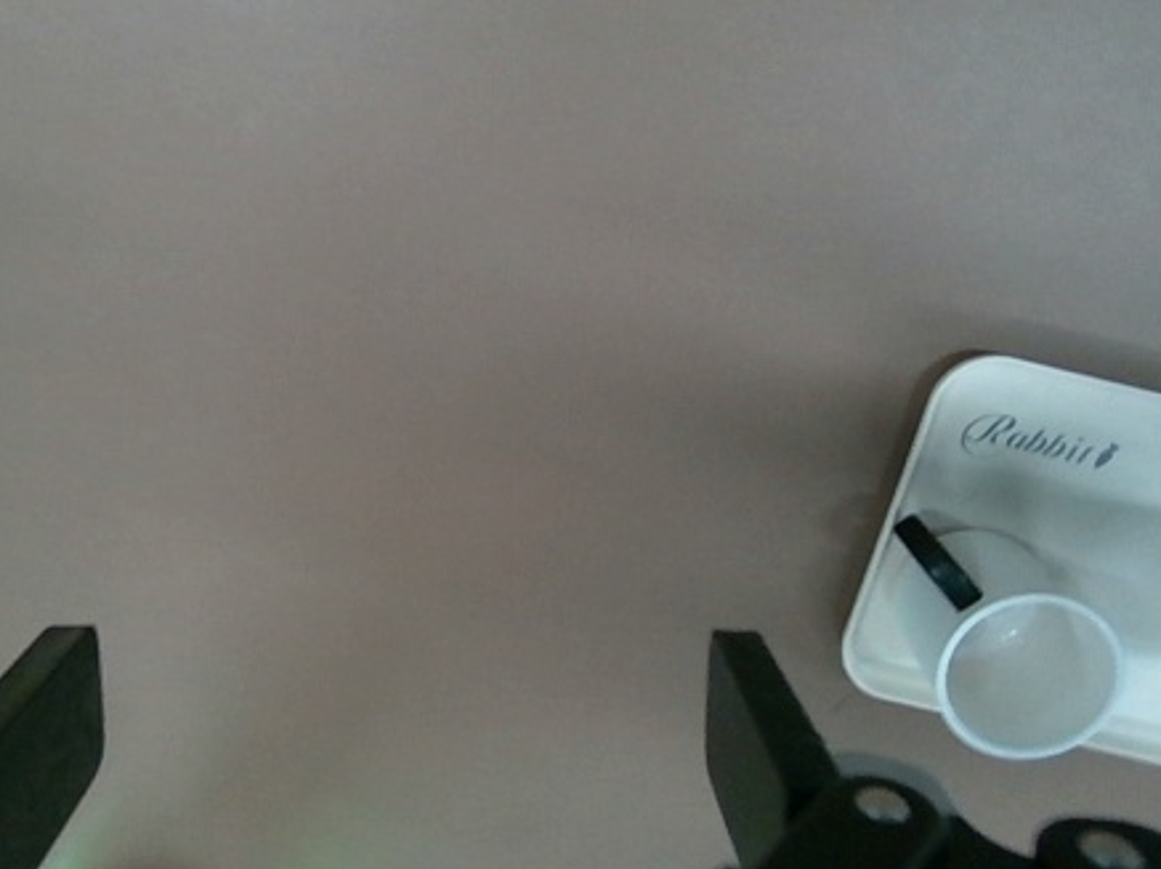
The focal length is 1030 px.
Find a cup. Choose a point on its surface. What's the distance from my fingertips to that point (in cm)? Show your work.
Where the fingertips would meet: at (403, 687), depth ≈ 16.4 cm
Cup: at (1034, 673), depth ≈ 56.7 cm
Ahead = object depth − fingertip depth = 56.7 − 16.4 = 40.3 cm
Right of the fingertips ≈ 32.5 cm
Down from the fingertips ≈ 14.6 cm
Total distance = √(ahead² + right² + down²) = √(40.3² + 32.5² + 14.6²) = 53.8 cm
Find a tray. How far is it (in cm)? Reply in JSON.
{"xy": [1098, 503], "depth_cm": 58.9}
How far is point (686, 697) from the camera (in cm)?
63.3
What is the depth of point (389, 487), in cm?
61.3
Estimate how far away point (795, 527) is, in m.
0.61
